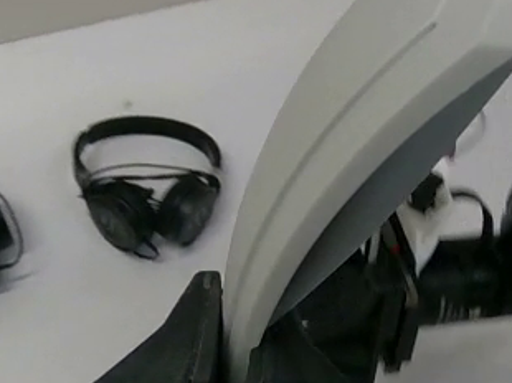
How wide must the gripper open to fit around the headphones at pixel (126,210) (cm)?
About 13.6cm across.
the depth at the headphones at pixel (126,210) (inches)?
Roughly 24.0in from the viewpoint.
